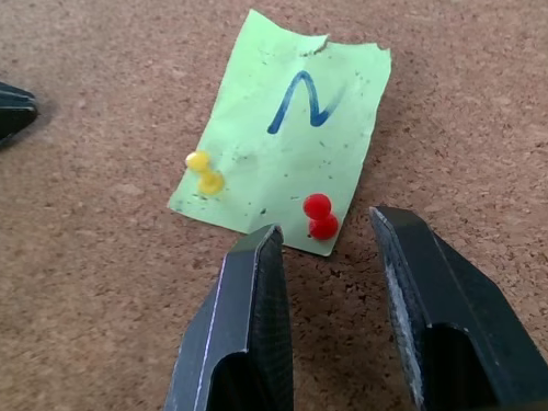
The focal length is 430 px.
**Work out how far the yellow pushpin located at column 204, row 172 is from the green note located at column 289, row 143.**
3.0 centimetres

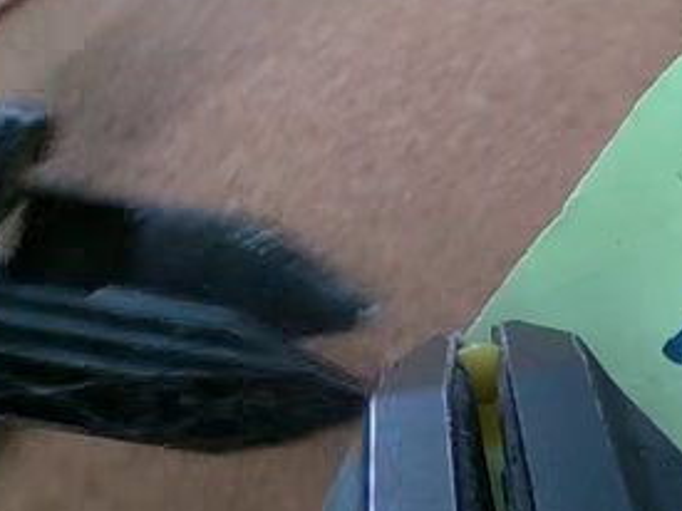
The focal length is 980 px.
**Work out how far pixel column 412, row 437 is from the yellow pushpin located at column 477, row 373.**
1.7 centimetres

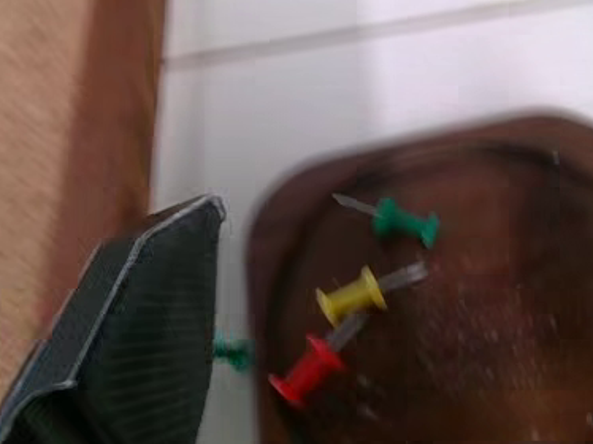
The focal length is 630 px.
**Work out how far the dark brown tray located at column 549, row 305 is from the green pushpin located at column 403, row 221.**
3.9 centimetres

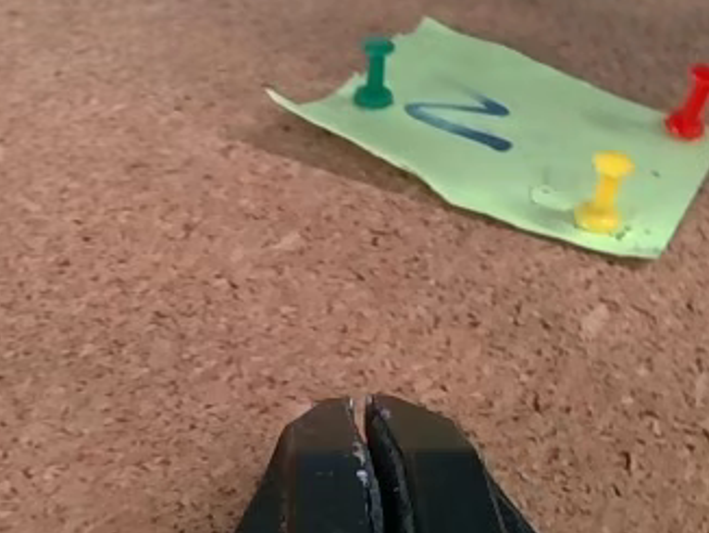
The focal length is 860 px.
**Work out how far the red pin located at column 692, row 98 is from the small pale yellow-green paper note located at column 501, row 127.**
3.6 centimetres

